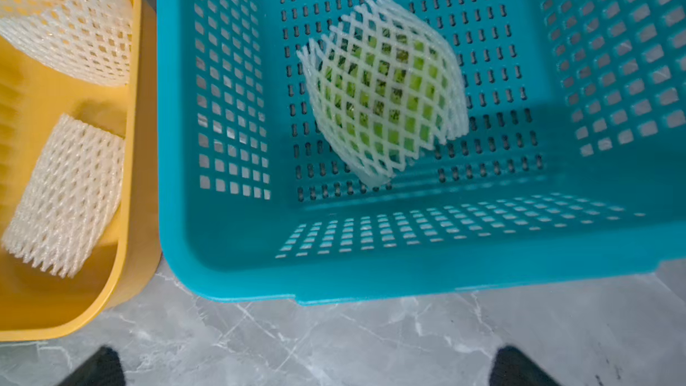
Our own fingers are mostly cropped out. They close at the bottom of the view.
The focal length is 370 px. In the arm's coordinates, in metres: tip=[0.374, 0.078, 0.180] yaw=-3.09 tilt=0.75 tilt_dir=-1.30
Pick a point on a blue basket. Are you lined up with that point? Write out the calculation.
Blue basket: at (468, 270)
Spot straight below the gripper: (348, 304)
Offset right in the picture ≈ 0.056 m
Offset up in the picture ≈ 0.022 m
Picture right, in the arm's axes = (cos(yaw), sin(yaw)) = (cos(-3.09), sin(-3.09)) = (-0.999, -0.052)
Picture up, in the arm's axes = (-sin(yaw), cos(yaw)) = (0.052, -0.999)
Move = offset right · picture right + offset up · picture up = 0.056 · (-0.999, -0.052) + 0.022 · (0.052, -0.999) = (-0.055, -0.025) m
Target = tip + move = (0.374, 0.078) + (-0.055, -0.025) = (0.319, 0.053) m
Length of the move = √((-0.055)² + (-0.025)²) = 0.060 m
Lined up (within 0.02 m)? 0.060 ≥ 0.02, so no
